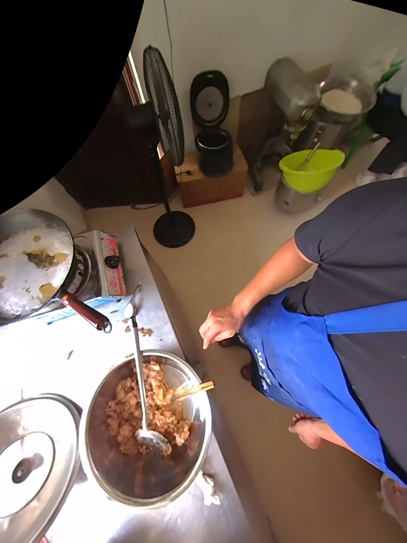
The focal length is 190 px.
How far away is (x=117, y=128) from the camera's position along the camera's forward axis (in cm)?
119.0

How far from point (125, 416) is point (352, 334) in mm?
657

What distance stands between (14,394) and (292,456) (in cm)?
160.7

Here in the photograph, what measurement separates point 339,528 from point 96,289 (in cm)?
195.9

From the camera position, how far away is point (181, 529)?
0.502 m

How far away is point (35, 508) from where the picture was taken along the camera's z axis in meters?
0.484

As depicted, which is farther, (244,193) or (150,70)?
(244,193)

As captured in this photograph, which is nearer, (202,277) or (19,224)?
(19,224)

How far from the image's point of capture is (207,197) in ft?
5.767

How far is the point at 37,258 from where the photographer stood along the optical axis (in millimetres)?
613

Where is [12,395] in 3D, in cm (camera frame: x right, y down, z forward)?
(-62.9, 40.8, 61.3)

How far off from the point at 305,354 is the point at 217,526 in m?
0.590

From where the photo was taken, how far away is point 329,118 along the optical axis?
1477 mm

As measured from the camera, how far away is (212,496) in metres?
0.500

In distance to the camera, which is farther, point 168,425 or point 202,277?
point 202,277

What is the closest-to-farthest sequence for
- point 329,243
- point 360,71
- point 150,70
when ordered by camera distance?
point 329,243, point 150,70, point 360,71

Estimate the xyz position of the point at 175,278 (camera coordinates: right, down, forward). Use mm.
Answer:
(-255, 61, 1674)

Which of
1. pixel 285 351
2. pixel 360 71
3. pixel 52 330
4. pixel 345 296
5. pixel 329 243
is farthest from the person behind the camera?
pixel 360 71

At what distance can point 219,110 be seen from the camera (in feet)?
4.482

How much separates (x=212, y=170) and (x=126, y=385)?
1631 mm

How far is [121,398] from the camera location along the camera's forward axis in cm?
56.7

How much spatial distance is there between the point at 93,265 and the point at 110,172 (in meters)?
1.322

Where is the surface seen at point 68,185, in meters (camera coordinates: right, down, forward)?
(-1.169, -0.744, 1.609)
